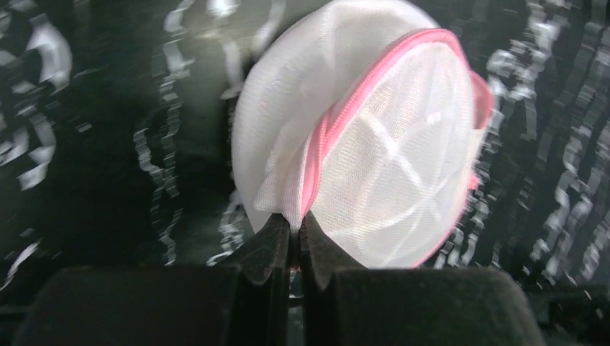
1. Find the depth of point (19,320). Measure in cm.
about 17.1 centimetres
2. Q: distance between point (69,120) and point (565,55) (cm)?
about 38.0 centimetres
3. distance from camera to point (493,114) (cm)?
about 25.9 centimetres
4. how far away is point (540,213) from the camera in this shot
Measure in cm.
about 32.0 centimetres
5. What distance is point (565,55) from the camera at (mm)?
about 273 millimetres
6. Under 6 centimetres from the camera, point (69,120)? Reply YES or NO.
NO
